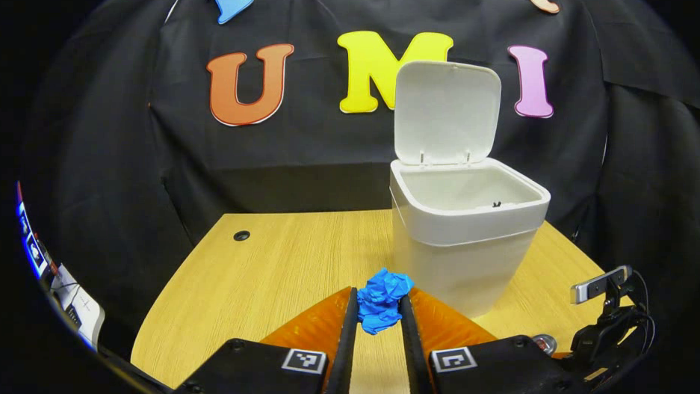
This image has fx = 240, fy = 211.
**Question:** What distance is the wooden table seen at 264,268 from the camera at?
**Answer:** 52.1 centimetres

**Question:** Measure how much further back the white desktop bin seen at 462,245 is relative to the blue crumpled paper seen at 382,300.
**Answer:** 10.6 centimetres

**Question:** Depth order question: does pixel 359,75 come after pixel 427,174 going away from the camera?
**Answer:** Yes

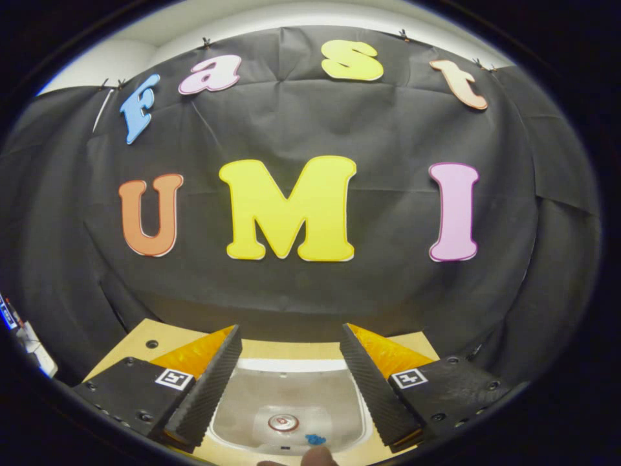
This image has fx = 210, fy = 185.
**Question:** What distance is pixel 130,304 from the camera at?
**Answer:** 58.0 centimetres

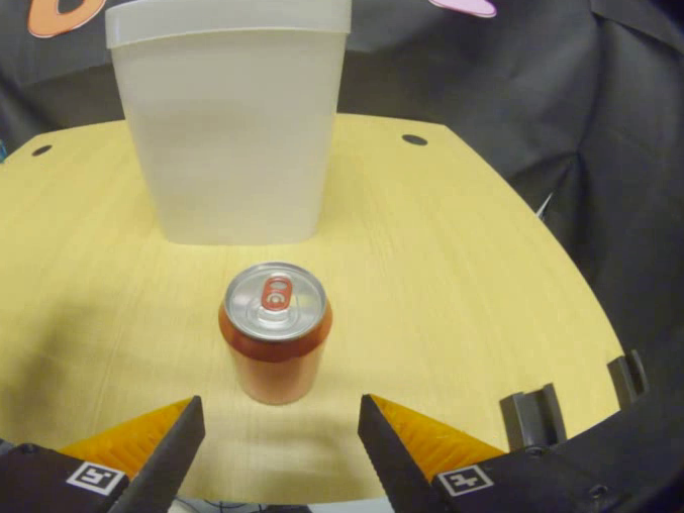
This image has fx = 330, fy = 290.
**Question:** What distance is pixel 479,328 from the camera at?
**Answer:** 29.9 centimetres

